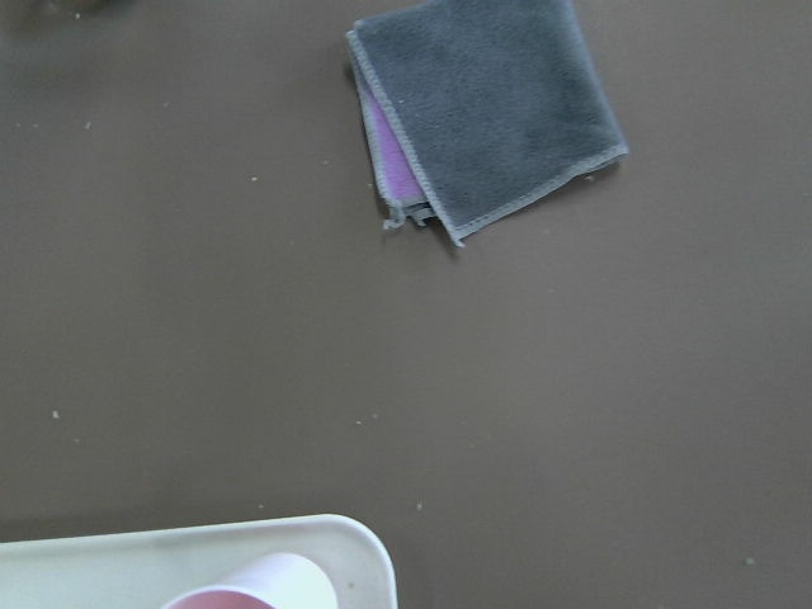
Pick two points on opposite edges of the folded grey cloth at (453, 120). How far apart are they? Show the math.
True span ≈ 12.9 cm
Endpoints: (366, 145), (598, 79)
Span in the image = sqrt((598 - 366)^2 + (145 - 79)^2) = 241 px
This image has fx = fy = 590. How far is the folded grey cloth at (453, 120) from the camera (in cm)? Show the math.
Distance = focal length * true span / span in the image = 590 * 12.9 / 241 = 31.6 cm
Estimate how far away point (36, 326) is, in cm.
33.7
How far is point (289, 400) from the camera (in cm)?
31.8
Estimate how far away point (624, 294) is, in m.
0.31
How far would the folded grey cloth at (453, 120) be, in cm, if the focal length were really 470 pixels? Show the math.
Distance = focal length * true span / span in the image = 470 * 12.9 / 241 = 25.2 cm
